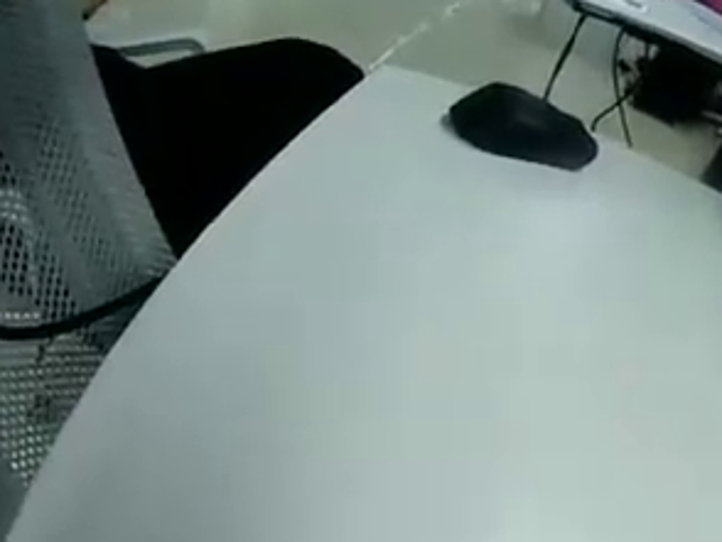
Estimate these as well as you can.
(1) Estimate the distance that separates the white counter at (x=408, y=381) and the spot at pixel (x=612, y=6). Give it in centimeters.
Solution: Around 39.6 centimeters.
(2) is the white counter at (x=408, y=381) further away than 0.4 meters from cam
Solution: No.
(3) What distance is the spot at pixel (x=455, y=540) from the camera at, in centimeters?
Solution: Around 13.6 centimeters.
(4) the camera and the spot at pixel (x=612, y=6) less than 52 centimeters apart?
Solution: Yes.
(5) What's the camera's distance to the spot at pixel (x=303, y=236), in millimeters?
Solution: Around 232 millimeters.
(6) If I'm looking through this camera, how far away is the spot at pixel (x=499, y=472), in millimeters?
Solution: Around 155 millimeters.
